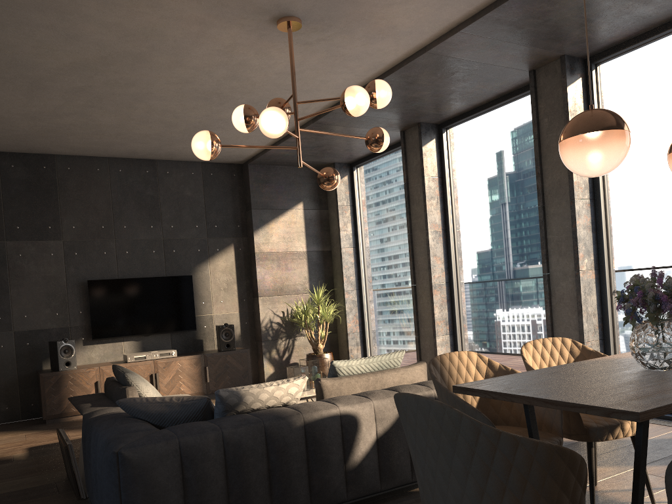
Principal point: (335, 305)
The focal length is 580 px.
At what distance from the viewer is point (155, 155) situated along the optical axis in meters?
7.20

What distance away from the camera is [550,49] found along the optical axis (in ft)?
15.4

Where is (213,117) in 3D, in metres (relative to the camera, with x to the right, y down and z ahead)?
(-1.25, -1.91, 5.90)

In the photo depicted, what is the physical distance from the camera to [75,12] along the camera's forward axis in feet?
12.0

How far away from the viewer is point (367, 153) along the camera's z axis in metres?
7.76

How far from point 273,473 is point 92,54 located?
3385 millimetres

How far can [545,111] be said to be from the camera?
5056 mm

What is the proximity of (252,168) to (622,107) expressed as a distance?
15.3 feet

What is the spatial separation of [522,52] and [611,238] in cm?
171

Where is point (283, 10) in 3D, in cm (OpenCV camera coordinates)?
(-34, -195, 382)

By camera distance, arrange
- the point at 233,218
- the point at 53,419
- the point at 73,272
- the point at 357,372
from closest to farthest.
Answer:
the point at 357,372
the point at 53,419
the point at 73,272
the point at 233,218

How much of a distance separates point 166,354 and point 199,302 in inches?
38.2

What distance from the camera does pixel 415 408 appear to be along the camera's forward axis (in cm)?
177

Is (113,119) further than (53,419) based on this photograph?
No

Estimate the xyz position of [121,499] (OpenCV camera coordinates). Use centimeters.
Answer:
(-91, 82, 246)

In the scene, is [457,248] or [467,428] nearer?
[467,428]

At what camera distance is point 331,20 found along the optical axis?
401 cm

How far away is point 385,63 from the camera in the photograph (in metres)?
4.84

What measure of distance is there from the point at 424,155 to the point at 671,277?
4.46 m

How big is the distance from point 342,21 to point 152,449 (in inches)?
123

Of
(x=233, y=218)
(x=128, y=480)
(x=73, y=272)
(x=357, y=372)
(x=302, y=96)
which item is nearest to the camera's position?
(x=128, y=480)

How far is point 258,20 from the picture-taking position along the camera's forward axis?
3929 mm

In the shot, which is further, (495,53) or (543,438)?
(495,53)
